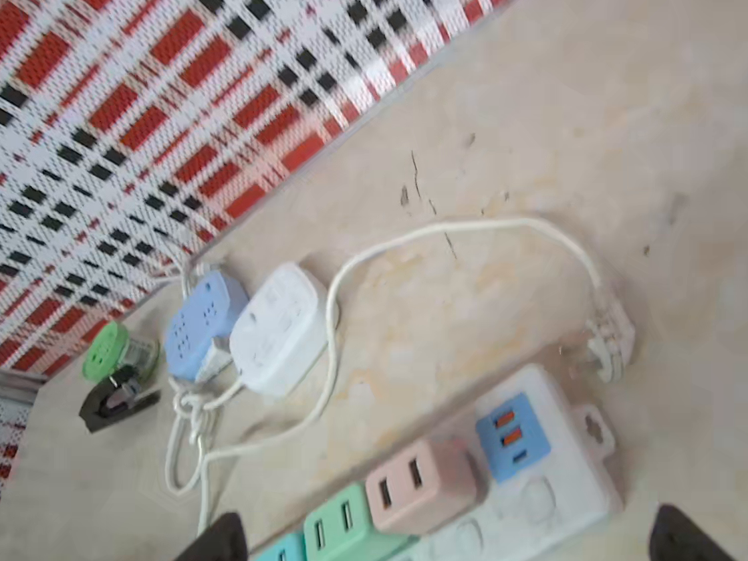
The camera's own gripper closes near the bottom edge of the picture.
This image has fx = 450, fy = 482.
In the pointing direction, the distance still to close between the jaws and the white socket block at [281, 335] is 261 millimeters.
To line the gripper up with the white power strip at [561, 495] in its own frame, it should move 59 millimeters to the right and 93 millimeters down.
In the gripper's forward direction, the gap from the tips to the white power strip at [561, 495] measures 86 millimeters.
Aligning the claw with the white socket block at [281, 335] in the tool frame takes 133 millimeters to the left and 122 millimeters down.
